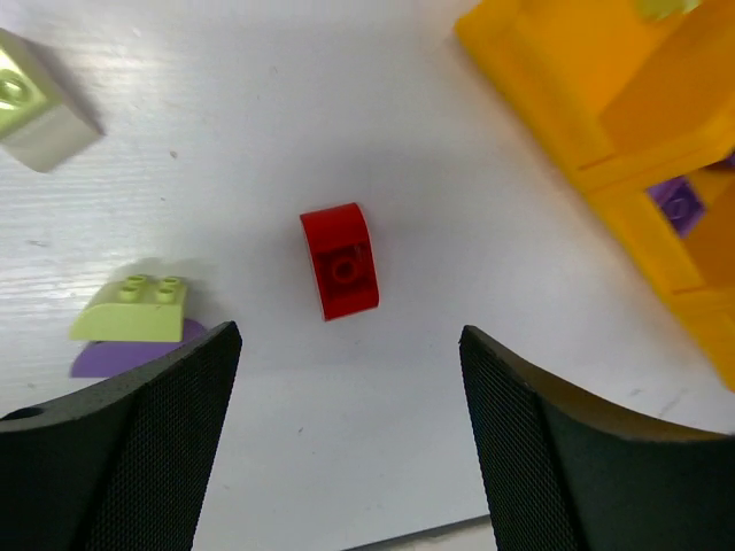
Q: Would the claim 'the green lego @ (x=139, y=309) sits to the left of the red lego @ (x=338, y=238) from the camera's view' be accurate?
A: yes
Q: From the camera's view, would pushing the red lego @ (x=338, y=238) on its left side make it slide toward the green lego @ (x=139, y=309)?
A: no
